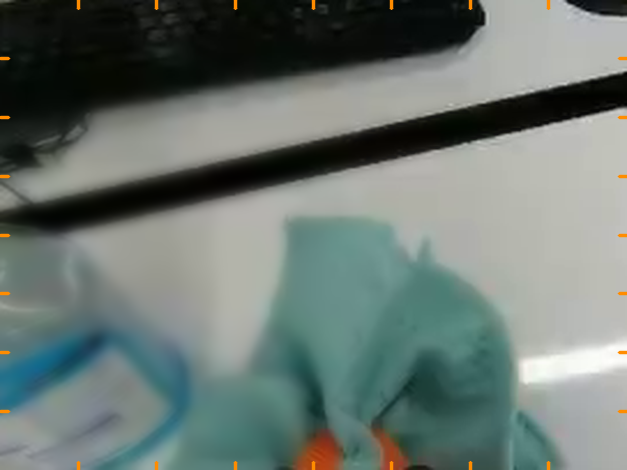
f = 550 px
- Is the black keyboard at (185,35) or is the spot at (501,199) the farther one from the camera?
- The black keyboard at (185,35) sits farther back.
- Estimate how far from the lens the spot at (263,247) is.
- Around 14.1 in.
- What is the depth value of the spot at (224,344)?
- Maybe 12.5 in.
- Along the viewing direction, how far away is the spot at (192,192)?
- Somewhere near 15.9 in.
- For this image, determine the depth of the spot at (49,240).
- About 8.7 in from the camera.
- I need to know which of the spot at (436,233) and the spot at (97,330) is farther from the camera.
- The spot at (436,233) is the farther one.
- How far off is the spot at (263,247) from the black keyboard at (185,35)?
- Around 6.8 in.
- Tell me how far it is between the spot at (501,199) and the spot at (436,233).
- ~1.9 in
